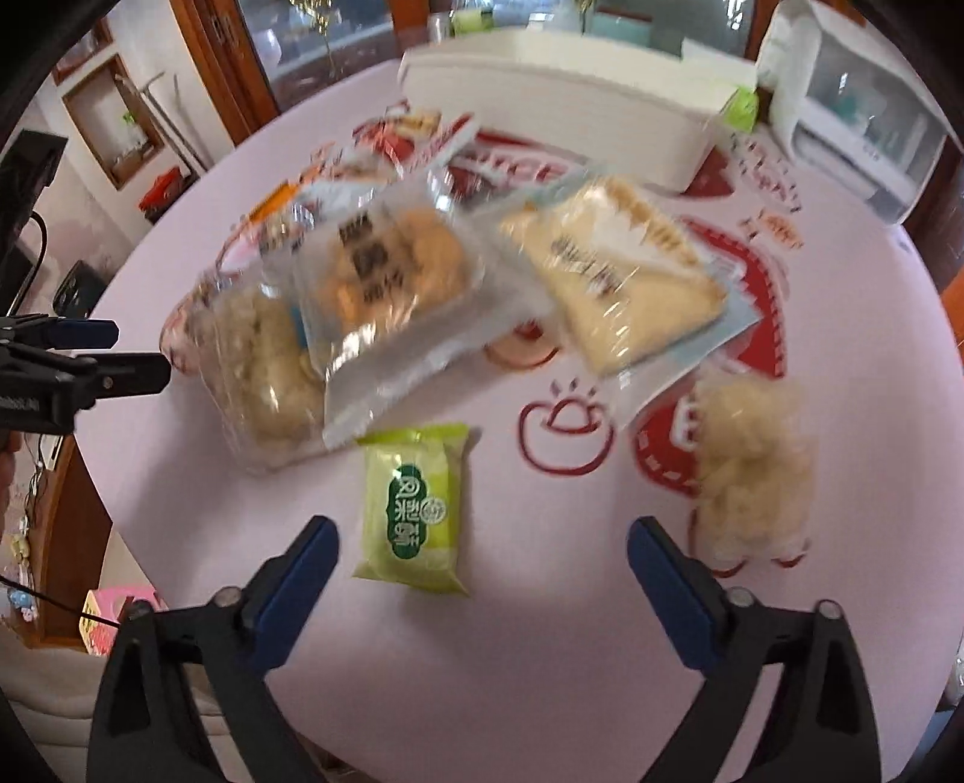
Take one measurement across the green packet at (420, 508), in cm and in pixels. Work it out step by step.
Physical size ≈ 3.9 cm
Edges: (364, 508), (460, 509)
Size in the image = sqrt((460 - 364)^2 + (509 - 508)^2) = 96 px
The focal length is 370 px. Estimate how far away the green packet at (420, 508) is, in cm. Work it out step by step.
Distance from the camera = focal length * physical size / size in the image = 370 * 3.9 / 96 = 15.0 cm
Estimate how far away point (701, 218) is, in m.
0.218
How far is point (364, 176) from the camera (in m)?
0.260
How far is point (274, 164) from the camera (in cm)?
30.9
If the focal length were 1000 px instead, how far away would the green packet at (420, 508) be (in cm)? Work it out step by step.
Distance from the camera = focal length * physical size / size in the image = 1000 * 3.9 / 96 = 40.6 cm
